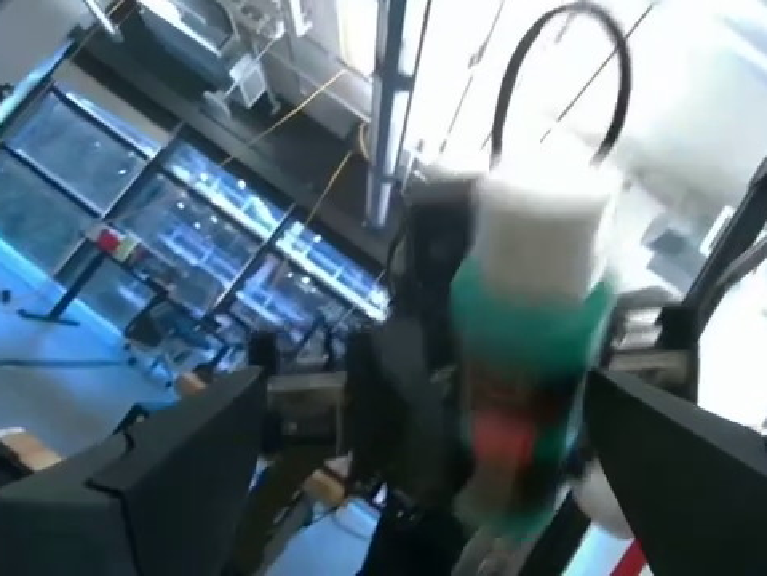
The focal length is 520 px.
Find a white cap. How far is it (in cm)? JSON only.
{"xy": [544, 213], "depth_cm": 9.1}
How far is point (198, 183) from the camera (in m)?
4.874
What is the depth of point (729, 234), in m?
0.764
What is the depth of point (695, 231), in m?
2.805
